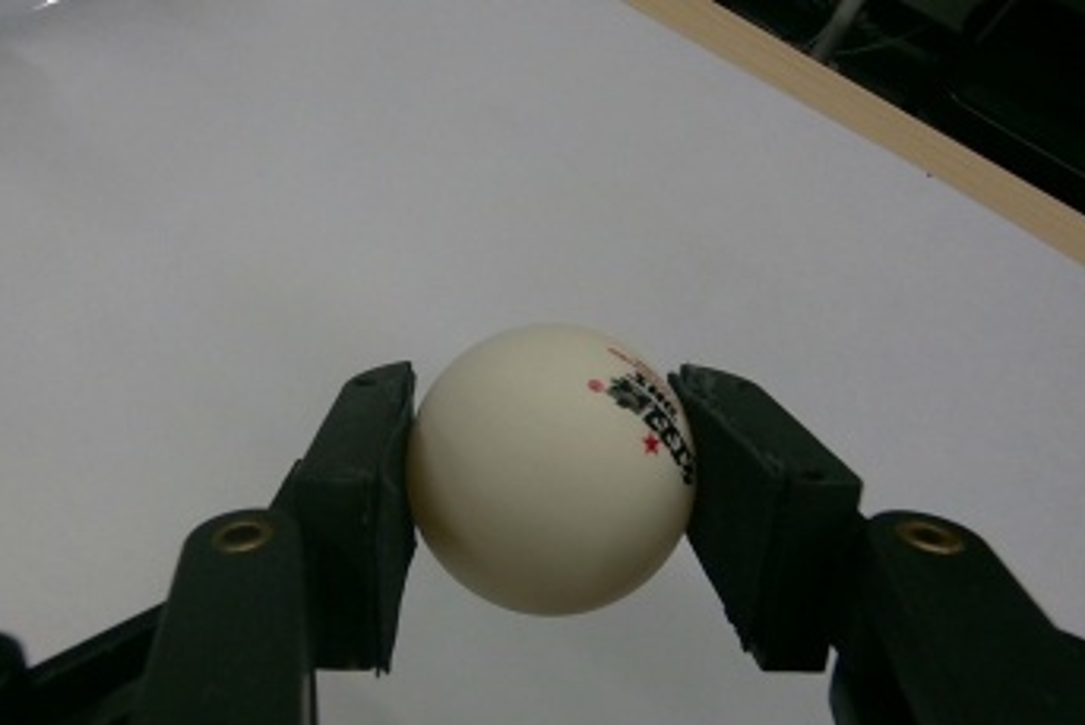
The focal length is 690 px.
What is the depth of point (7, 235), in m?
0.22
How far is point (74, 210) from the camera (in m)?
0.23
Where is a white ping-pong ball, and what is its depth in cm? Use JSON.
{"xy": [548, 444], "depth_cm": 8.0}
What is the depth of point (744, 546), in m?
0.08
